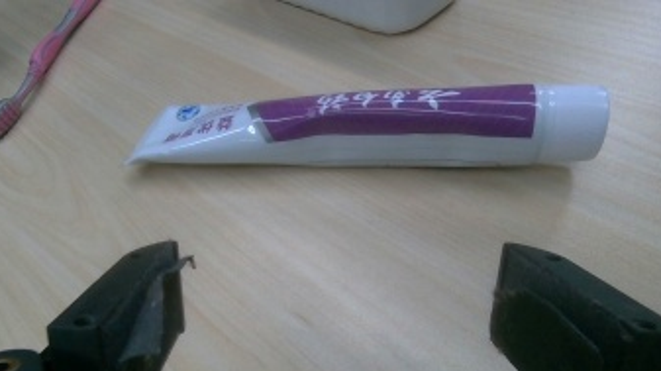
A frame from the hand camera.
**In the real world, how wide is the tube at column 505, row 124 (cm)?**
3 centimeters, roughly.

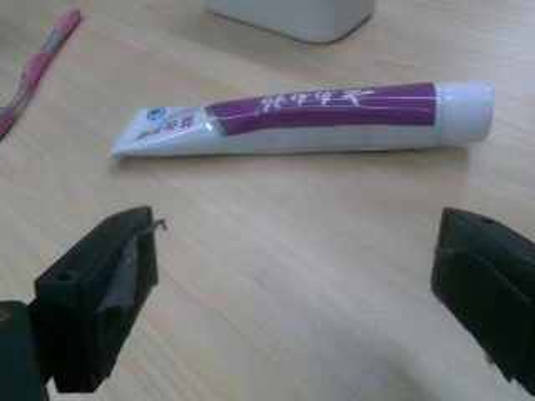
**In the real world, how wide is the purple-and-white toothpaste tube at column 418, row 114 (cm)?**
3 centimeters, roughly.

